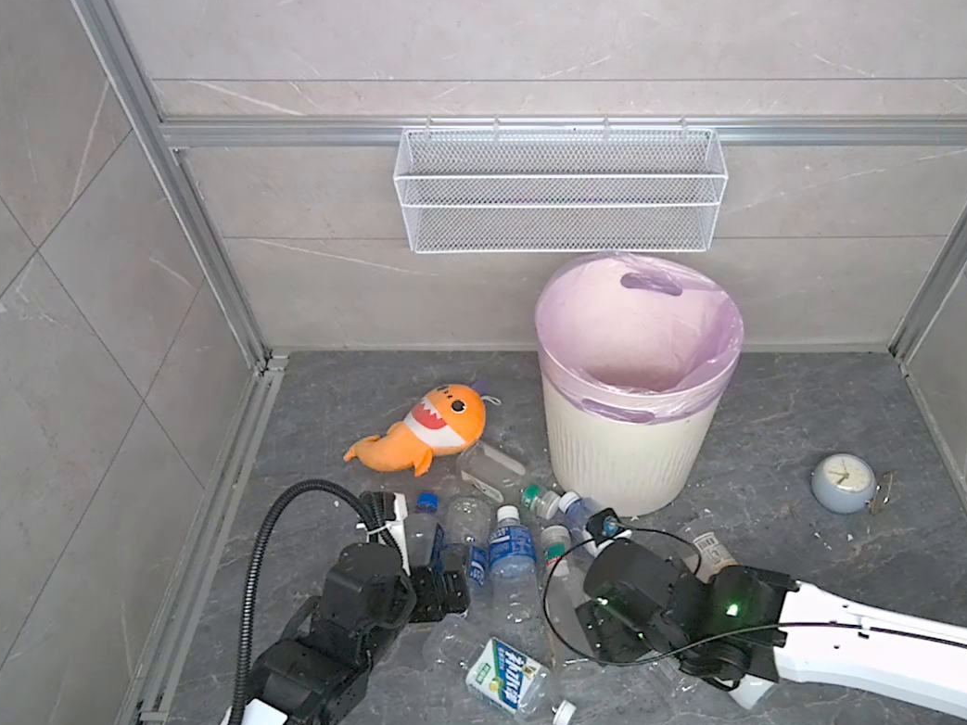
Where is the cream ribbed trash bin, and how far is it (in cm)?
(629, 465), 88.8 cm
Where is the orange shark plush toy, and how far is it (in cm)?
(447, 418), 102.1 cm
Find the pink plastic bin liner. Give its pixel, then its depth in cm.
(634, 337), 101.4 cm
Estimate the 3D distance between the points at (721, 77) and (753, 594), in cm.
68.3
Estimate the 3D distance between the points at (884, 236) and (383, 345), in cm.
88.2
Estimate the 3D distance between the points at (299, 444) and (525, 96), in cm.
63.9
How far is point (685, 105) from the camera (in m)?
0.921
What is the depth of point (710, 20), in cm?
83.4
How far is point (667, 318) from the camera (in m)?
0.986
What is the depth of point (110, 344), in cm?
85.5
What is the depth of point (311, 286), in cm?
115.0
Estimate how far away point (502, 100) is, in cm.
91.6
